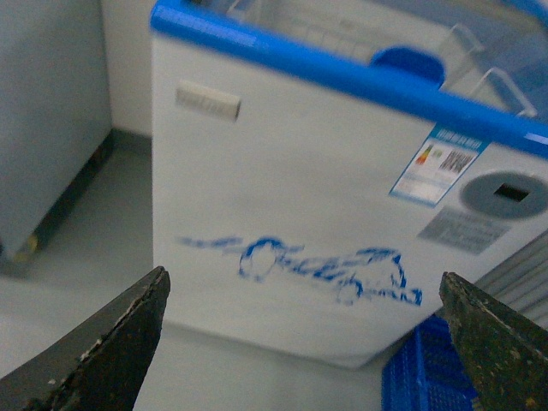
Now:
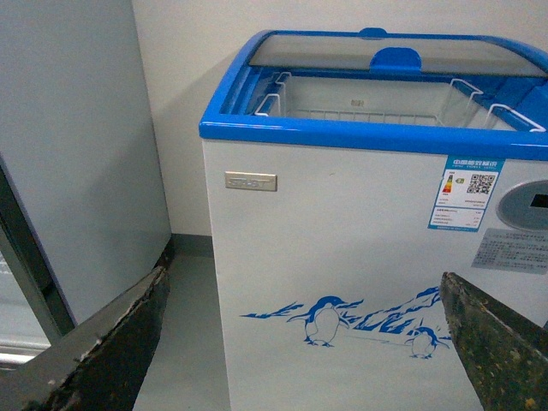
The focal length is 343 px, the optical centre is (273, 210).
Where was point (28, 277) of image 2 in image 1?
out of view
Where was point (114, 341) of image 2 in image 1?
on the gripper
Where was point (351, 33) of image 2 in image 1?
out of view
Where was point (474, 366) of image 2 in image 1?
on the gripper
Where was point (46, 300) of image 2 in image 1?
out of view
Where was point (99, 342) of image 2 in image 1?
on the gripper
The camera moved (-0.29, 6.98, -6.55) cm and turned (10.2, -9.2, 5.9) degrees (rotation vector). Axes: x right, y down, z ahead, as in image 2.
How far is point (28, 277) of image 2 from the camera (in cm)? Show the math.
Match in image 1: out of view, so can't triangulate
Depth by eye ≈ 62.6 cm
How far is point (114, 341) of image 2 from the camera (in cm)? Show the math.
Match in image 1: it moves with the camera, so can't triangulate
Depth by eye ≈ 7.1 cm
